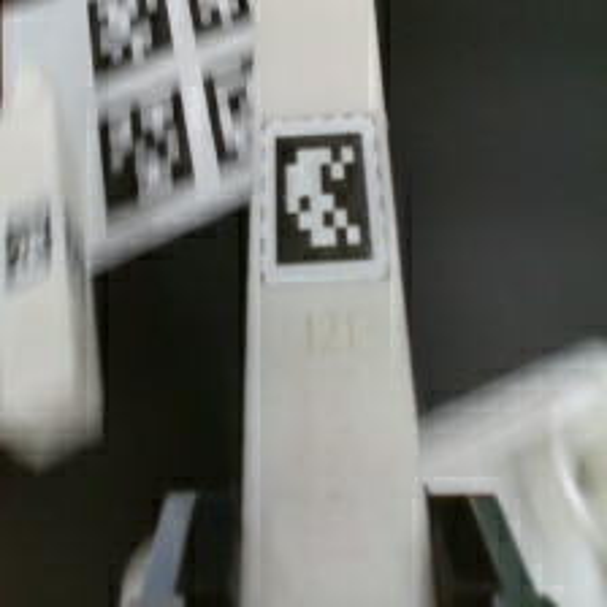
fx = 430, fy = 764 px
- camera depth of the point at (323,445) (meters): 0.081
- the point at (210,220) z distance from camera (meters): 0.233
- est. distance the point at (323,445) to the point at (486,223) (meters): 0.181
